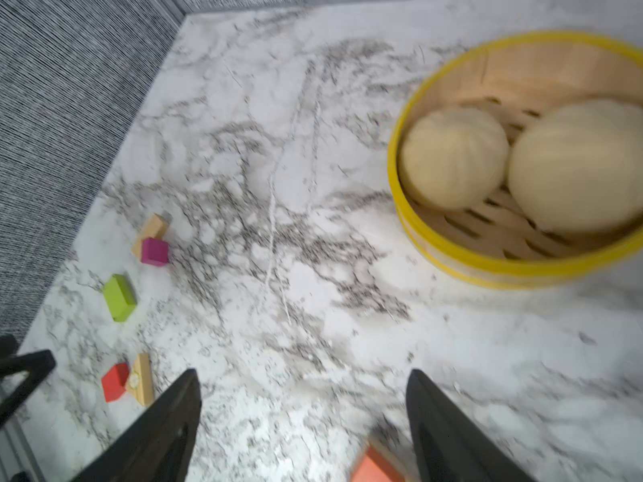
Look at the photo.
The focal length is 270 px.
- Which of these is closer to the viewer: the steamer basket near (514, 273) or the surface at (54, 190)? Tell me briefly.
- Going with the steamer basket near (514, 273).
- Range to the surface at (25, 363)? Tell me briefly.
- 0.175 m or so.
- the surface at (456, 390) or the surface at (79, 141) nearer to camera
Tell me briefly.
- The surface at (456, 390) is in front.
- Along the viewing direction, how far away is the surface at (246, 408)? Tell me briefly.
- It's 0.271 m away.
